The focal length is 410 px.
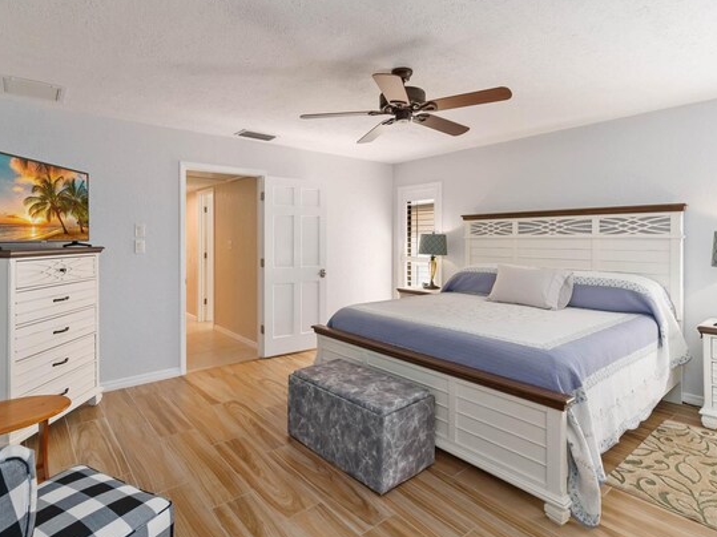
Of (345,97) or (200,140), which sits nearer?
(345,97)

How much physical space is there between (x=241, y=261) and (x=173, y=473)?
10.9 ft

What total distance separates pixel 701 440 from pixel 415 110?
2.89 meters

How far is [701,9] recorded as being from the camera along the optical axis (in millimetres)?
2004

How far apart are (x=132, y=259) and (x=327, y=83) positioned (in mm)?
2399

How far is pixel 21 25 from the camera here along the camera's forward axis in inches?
80.7

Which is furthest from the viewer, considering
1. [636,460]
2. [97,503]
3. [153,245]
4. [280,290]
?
[280,290]

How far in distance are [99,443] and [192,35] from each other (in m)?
2.58

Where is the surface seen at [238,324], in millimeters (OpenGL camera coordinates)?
(-1625, -763, -5492)

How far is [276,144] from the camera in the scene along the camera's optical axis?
4604mm

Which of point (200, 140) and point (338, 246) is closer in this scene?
point (200, 140)

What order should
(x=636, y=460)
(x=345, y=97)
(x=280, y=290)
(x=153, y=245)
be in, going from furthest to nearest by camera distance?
1. (x=280, y=290)
2. (x=153, y=245)
3. (x=345, y=97)
4. (x=636, y=460)

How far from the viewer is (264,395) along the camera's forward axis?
3517 millimetres

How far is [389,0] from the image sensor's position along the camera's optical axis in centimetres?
187

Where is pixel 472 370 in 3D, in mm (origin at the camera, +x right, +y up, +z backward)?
(632, -564, -2286)

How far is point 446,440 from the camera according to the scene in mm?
2423

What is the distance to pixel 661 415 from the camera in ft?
10.6

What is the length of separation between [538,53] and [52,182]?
341cm

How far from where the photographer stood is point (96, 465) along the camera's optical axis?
237 centimetres

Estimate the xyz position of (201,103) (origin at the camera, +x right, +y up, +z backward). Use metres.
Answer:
(-1.25, 1.32, -3.21)

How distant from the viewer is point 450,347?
2.45 meters

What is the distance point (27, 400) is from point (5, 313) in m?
0.58

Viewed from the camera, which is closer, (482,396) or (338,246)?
(482,396)
